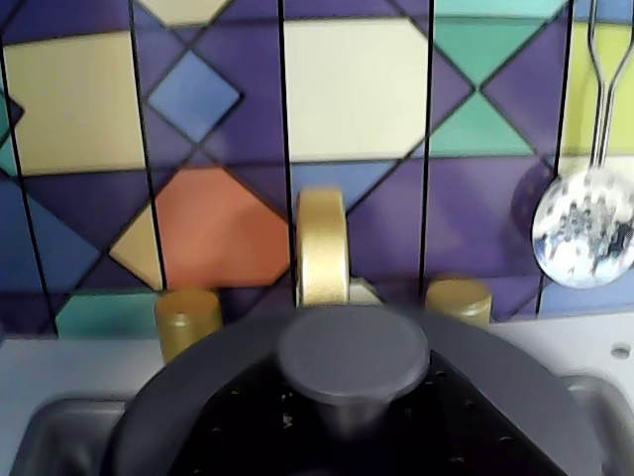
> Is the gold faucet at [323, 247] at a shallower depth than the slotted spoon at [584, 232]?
Yes
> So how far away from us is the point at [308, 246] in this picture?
8.1 inches
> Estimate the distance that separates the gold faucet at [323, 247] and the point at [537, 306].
5.8 inches
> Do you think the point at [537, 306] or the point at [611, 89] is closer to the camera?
The point at [611, 89]
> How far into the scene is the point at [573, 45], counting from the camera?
9.9 inches
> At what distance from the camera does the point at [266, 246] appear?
11.2 inches
